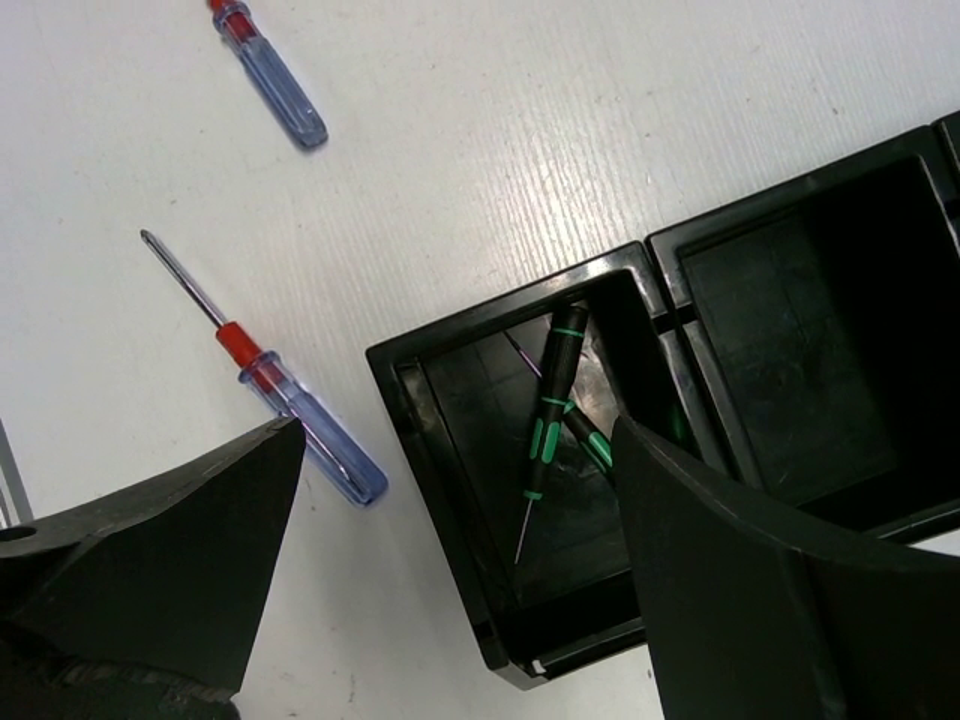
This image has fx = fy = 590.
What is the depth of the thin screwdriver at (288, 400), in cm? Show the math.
Actual span: about 18.8 cm
Endpoints: (144, 241), (377, 498)
Apparent span = sqrt((377 - 144)^2 + (498 - 241)^2) = 347 px
Distance = focal length * actual span / apparent span = 590 * 18.8 / 347 = 32.0 cm
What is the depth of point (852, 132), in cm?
30.3
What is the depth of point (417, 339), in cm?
23.6
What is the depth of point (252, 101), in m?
0.316
